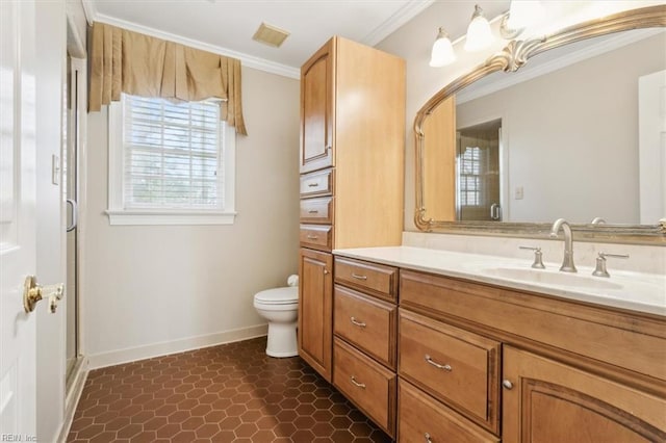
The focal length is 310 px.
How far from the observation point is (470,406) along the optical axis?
1.06 metres

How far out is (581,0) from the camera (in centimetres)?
134

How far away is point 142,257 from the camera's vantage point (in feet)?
7.78

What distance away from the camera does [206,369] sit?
221 centimetres

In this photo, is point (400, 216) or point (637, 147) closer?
point (637, 147)

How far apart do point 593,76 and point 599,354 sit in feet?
3.89

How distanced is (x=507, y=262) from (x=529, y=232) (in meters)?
0.19

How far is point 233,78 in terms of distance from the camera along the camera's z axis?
262 cm

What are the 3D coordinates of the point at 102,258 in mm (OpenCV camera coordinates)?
(-1660, 266, 2240)

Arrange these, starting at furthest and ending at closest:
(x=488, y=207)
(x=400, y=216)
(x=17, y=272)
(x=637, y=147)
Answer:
1. (x=400, y=216)
2. (x=488, y=207)
3. (x=637, y=147)
4. (x=17, y=272)

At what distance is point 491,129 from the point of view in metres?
1.71

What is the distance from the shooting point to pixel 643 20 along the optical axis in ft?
3.87

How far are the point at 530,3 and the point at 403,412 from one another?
1.91 meters

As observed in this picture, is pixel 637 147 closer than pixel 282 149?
Yes

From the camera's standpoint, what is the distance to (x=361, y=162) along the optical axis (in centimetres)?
195

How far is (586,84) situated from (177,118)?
2.63 m

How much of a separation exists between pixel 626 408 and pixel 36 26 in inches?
84.6

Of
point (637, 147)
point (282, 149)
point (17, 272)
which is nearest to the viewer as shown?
point (17, 272)

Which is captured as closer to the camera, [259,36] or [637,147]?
[637,147]

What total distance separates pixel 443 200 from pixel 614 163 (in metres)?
0.83

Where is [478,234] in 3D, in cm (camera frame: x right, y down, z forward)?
(80, 7, 172)

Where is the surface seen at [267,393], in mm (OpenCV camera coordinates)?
(-399, 1055, 1906)

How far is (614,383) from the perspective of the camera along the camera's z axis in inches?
29.9
